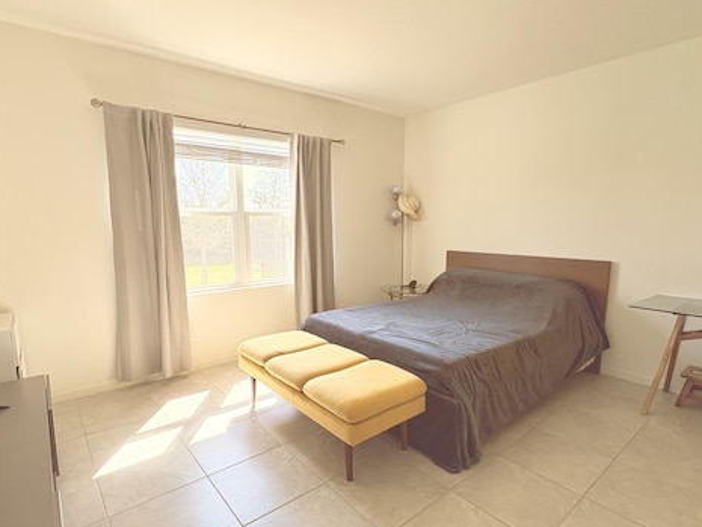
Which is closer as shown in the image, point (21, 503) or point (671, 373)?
point (21, 503)

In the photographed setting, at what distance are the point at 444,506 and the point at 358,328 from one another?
1232 millimetres

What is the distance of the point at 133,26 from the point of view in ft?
8.26

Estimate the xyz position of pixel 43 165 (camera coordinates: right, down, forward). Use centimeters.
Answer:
(-202, -63, 258)

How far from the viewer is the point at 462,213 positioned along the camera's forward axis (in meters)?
4.06

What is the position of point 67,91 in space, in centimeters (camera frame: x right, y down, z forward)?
(-189, -113, 264)

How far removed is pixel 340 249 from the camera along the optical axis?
4141mm

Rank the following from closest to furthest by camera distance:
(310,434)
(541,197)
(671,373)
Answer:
(310,434) < (671,373) < (541,197)

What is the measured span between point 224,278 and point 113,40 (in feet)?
6.17

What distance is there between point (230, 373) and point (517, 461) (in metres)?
2.29

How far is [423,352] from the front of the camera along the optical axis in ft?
7.01

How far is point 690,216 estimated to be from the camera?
2.66 metres

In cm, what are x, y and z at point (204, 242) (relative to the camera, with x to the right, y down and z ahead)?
(-126, -17, 333)

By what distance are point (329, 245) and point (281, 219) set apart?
0.54 meters

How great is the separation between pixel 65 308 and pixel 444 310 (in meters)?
2.84

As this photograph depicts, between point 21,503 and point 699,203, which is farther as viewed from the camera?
point 699,203

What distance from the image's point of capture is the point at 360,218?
4.27 meters

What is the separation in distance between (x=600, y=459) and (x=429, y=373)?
103 cm

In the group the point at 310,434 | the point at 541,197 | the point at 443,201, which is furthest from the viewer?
the point at 443,201

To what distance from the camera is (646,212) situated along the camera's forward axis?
2848 mm

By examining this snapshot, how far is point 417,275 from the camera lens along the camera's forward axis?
181 inches

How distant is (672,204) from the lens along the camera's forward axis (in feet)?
8.97

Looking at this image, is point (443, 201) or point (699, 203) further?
point (443, 201)
